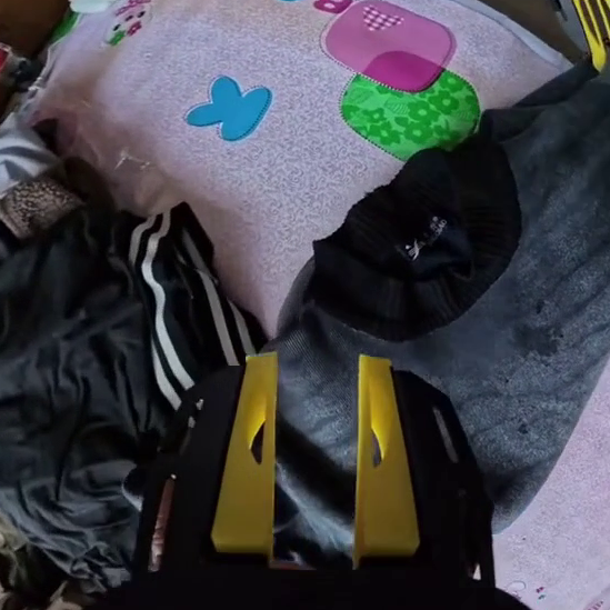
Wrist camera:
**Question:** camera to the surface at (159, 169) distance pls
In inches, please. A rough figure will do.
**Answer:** 12 in from the camera.

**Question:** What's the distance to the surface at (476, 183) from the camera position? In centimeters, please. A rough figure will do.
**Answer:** Around 22 cm.

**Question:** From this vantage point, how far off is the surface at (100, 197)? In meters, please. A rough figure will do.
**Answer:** Roughly 0.29 m from the viewpoint.

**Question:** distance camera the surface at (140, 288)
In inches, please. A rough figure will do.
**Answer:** The depth is 10 in.

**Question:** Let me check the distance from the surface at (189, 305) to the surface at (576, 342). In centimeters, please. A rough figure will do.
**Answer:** The distance is about 37 cm.

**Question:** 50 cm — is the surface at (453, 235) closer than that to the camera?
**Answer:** yes

